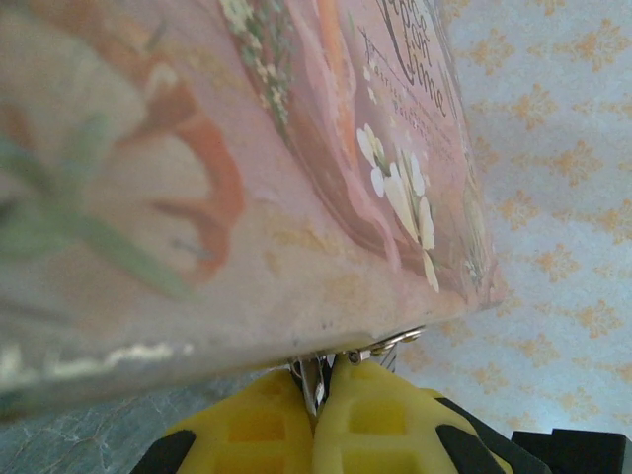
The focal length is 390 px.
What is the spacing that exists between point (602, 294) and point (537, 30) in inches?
14.48

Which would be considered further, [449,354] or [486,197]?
[449,354]

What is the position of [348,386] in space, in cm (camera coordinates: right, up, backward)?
(0.7, -2.8, -7.4)

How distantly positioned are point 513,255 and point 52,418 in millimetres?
587

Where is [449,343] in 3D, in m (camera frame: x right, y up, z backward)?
(0.236, -0.179, -0.657)

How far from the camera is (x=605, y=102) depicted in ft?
1.588

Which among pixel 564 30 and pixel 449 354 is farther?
pixel 449 354

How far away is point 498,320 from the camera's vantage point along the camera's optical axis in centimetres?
61.1

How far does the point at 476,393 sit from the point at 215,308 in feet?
2.358

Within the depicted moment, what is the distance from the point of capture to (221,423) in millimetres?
65

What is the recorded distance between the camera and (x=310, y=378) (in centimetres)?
7.4

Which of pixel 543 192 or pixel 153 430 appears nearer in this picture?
pixel 153 430

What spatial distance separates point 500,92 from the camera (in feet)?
1.759

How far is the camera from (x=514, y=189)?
0.556m

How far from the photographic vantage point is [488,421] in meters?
0.660

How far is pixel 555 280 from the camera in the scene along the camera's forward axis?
55.8 cm

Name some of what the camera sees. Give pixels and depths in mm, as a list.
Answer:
- key (314, 380): 75 mm

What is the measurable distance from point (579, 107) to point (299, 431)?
59.1cm
